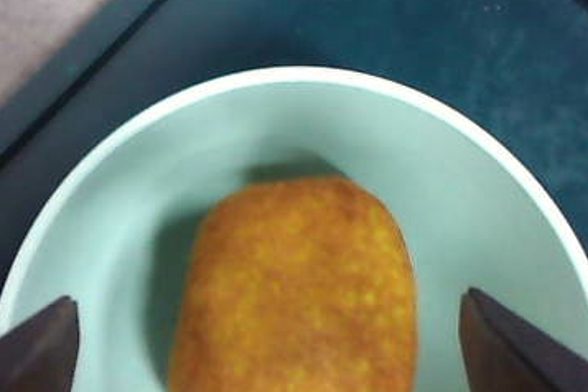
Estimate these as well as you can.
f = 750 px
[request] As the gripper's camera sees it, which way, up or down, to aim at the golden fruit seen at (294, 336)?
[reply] Down
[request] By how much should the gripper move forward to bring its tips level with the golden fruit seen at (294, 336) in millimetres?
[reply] 26 millimetres
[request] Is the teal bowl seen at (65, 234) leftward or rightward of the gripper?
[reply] Left
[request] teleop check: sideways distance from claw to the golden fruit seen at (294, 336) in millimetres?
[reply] 3 millimetres right
